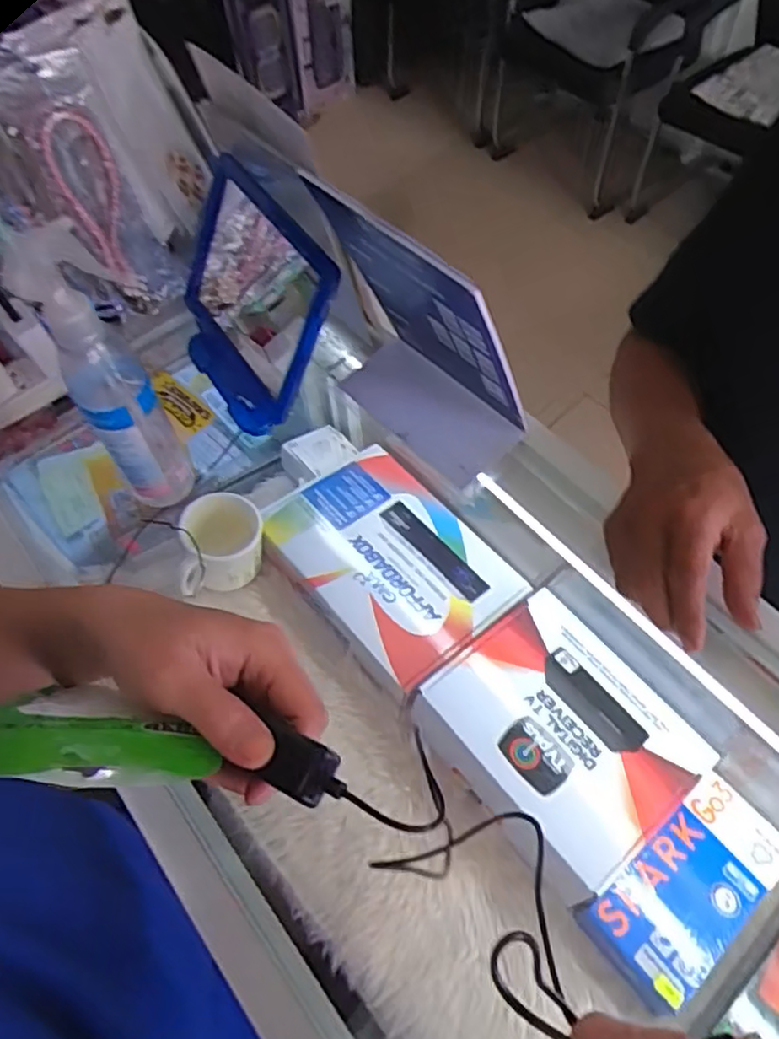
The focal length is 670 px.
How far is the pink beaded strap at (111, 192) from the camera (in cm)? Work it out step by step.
Endpoints: (55, 109), (135, 284)
Physical span ≈ 15.2 cm
Span in the image = √((135 - 55)² + (284 - 109)²) = 192 px
Distance from the camera = focal length × physical span / span in the image = 670 × 15.2 / 192 = 53.0 cm
